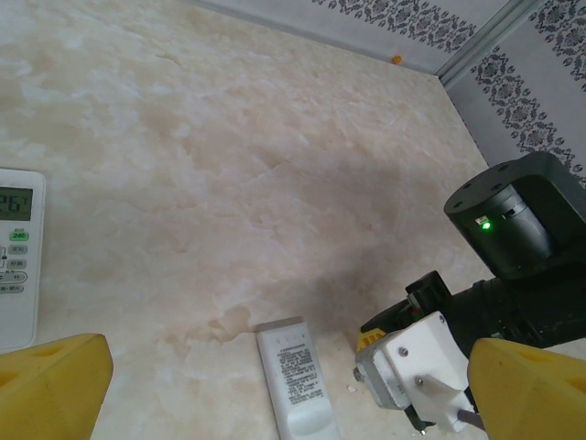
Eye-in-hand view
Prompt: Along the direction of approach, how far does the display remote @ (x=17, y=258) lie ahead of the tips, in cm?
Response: 13.5 centimetres

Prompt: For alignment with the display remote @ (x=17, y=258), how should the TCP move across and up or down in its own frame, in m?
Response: Left 0.184 metres and down 0.055 metres

